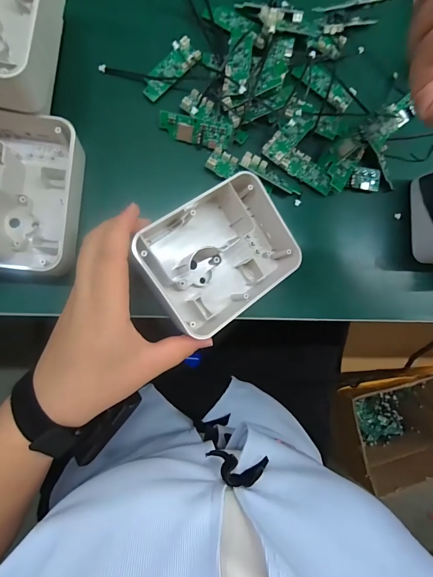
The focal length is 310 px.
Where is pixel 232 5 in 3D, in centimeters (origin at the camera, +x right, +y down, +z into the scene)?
(1.6, -29.0, 31.6)

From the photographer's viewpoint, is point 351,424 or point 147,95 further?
point 351,424

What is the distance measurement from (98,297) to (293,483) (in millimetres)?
209

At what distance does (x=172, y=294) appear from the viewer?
27.1 centimetres

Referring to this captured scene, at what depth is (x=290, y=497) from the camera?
0.764 feet

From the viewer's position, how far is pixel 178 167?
31.1 cm

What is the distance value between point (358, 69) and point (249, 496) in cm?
42.9

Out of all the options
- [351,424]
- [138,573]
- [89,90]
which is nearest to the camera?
[138,573]

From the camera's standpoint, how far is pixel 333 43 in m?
0.33

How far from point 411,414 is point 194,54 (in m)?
1.08

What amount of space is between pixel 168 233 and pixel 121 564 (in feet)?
0.75

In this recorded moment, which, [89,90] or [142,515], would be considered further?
[89,90]

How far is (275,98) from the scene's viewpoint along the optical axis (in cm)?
30.8

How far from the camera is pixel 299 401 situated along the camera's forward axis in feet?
1.70

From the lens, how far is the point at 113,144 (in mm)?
299

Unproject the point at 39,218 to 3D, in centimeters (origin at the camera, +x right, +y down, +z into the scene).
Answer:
(-16.0, -6.3, 27.8)

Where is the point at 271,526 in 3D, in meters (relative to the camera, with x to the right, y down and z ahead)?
(0.037, 0.160, 0.207)

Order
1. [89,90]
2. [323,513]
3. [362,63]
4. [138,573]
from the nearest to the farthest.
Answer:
[138,573], [323,513], [89,90], [362,63]

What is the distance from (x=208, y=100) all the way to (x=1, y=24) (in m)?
0.17

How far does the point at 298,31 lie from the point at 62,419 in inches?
16.22

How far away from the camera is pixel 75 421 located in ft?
0.72

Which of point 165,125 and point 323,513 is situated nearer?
point 323,513

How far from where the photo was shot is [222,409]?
37.1 cm
